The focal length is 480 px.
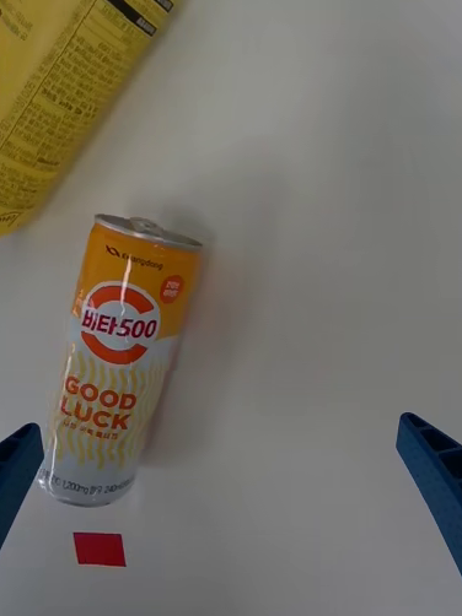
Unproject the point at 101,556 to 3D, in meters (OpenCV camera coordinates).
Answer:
(-0.076, 0.145, 0.282)

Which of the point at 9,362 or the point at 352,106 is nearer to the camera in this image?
the point at 352,106

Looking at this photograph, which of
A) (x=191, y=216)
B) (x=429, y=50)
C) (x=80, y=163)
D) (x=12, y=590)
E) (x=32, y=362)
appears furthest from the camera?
(x=12, y=590)

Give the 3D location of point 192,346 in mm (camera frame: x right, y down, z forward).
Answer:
(-20, 20, 248)

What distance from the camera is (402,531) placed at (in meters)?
0.215

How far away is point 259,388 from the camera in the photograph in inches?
9.28

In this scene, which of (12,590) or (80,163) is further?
(12,590)

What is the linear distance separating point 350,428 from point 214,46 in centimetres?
19.4

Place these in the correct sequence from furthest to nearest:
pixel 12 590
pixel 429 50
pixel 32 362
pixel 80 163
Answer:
pixel 12 590
pixel 32 362
pixel 80 163
pixel 429 50

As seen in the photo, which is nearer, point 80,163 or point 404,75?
point 404,75

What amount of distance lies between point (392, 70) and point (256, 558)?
23.7cm

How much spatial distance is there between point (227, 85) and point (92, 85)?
0.064 metres

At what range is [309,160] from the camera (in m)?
0.218

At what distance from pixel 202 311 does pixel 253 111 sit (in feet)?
0.329

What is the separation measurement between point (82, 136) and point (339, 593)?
257 mm

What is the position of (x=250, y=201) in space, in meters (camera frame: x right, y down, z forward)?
(0.009, -0.051, 0.230)

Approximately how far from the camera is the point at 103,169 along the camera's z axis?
10.28 inches

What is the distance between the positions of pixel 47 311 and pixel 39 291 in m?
0.013

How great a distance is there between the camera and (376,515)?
21.9cm

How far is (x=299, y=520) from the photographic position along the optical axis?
0.233 m

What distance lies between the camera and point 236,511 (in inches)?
9.67

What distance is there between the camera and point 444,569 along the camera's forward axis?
210 millimetres

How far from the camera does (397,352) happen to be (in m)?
0.210
